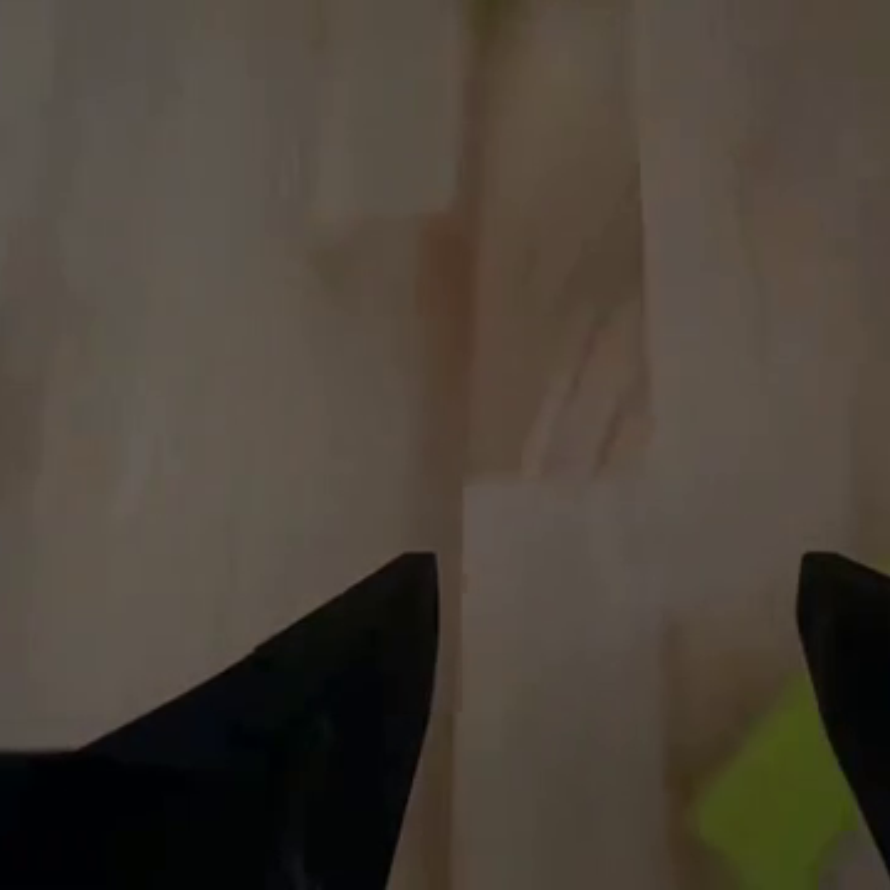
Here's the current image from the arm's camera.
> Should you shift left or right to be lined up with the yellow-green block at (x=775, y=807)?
Should be right.
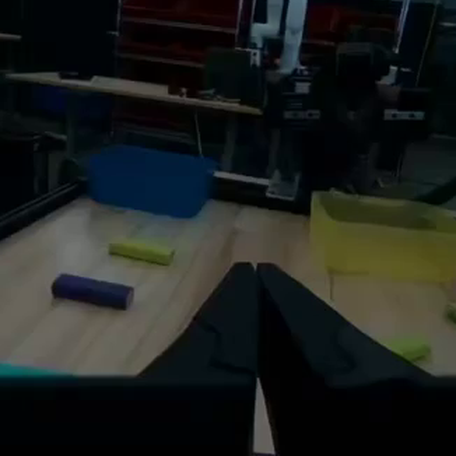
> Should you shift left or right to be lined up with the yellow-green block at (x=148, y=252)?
Should be left.
